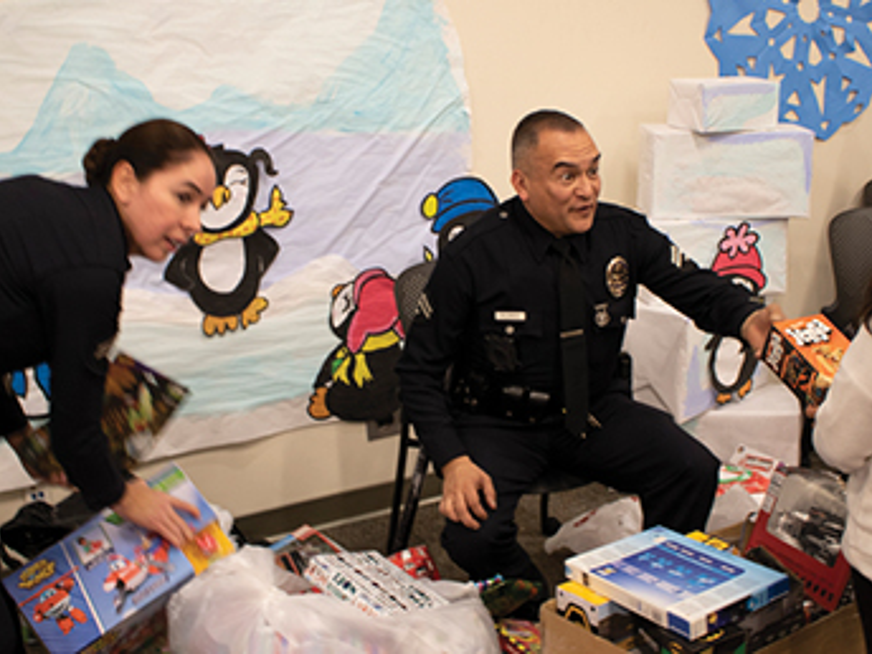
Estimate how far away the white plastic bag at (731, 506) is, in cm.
246.5
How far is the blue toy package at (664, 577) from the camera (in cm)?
161.0
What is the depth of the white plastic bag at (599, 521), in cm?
266.2
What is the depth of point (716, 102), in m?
3.059
